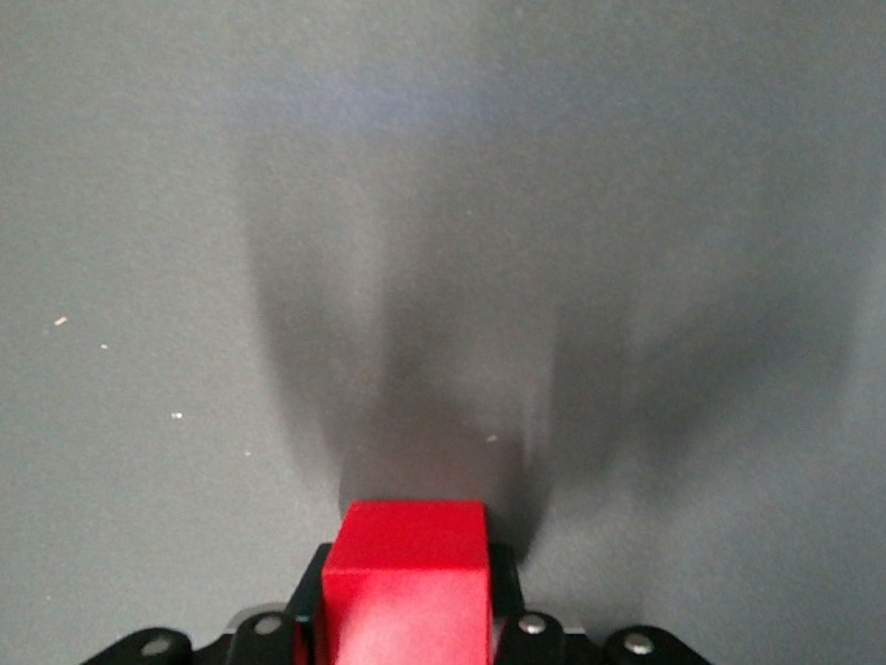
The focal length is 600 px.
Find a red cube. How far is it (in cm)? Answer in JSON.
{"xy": [408, 562], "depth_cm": 12.8}
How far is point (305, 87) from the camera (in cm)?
12.8
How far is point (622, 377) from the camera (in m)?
0.14
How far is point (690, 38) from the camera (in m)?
0.12
